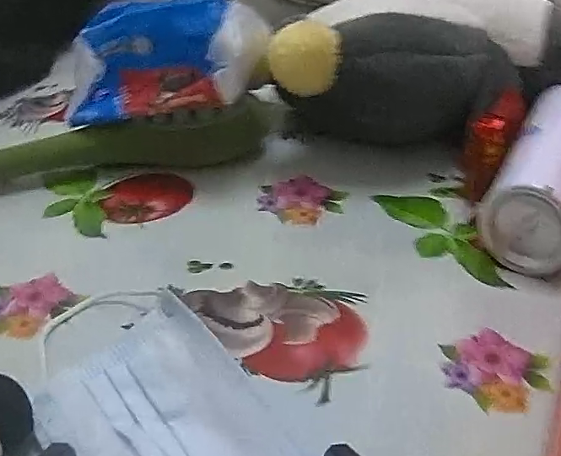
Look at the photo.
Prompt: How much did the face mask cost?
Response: The photo can't show what the mask cost.

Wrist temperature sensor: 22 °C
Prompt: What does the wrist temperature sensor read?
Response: 22 °C

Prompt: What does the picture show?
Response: A table with a flower-and-vegetable-patterned cover holds a face mask, a green brush, a blue and red packet, a dark grey plush toy and a pale can.

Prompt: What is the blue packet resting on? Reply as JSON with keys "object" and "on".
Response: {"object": "blue packet", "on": "green brush"}

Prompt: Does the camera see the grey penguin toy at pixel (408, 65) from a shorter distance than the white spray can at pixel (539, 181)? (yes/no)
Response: no

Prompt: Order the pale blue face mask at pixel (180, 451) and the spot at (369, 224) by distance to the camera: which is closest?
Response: the pale blue face mask at pixel (180, 451)

